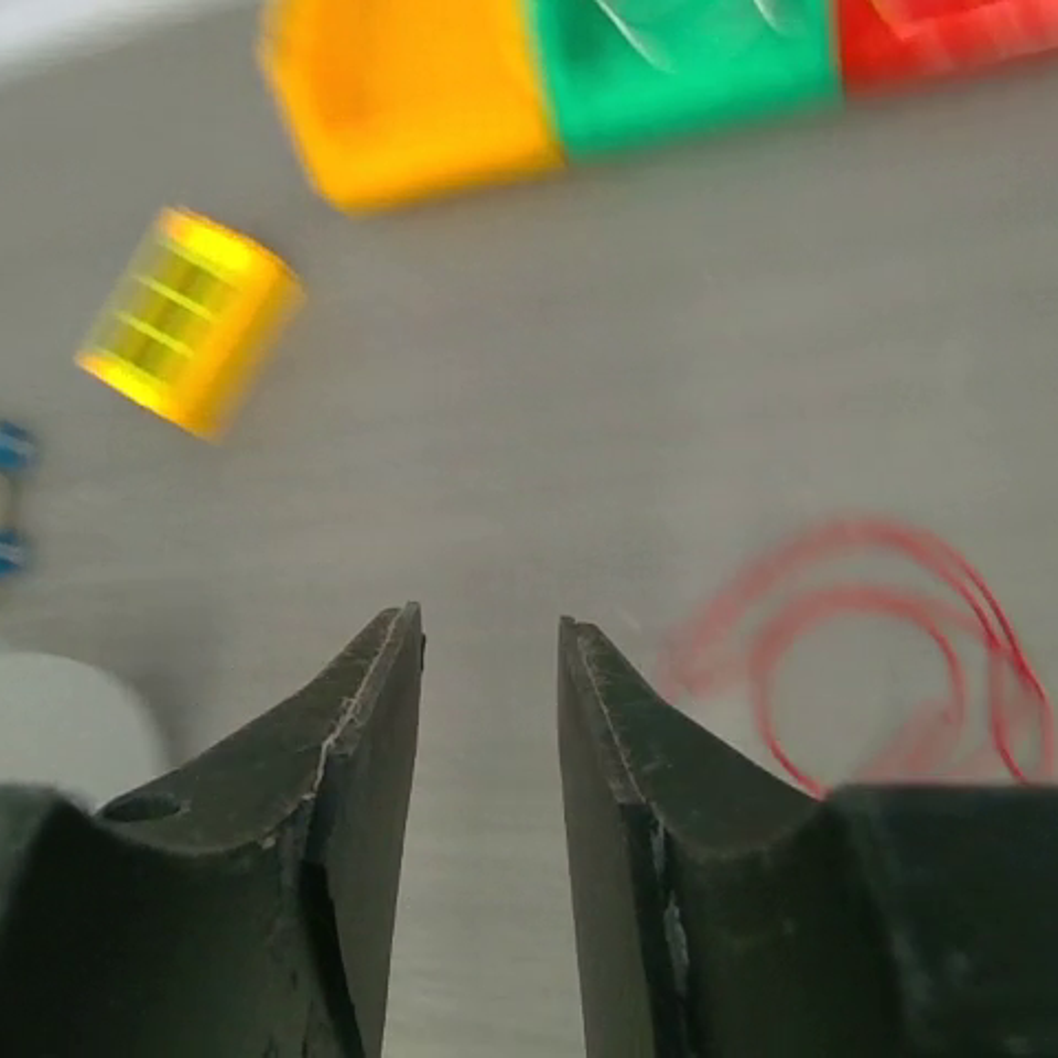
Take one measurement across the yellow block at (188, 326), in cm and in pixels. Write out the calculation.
Actual span ≈ 10.3 cm
Opposite edges: (143, 406), (241, 234)
Span in the image = √((241 − 143)² + (406 − 234)²) = 198 px
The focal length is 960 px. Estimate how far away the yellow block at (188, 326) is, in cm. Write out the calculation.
Distance = focal length × actual span / span in the image = 960 × 10.3 / 198 = 49.9 cm
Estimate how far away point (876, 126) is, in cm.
41.3
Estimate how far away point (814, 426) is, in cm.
38.9
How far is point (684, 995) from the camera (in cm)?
6.0
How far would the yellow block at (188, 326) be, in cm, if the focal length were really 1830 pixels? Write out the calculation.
Distance = focal length × actual span / span in the image = 1830 × 10.3 / 198 = 95.2 cm
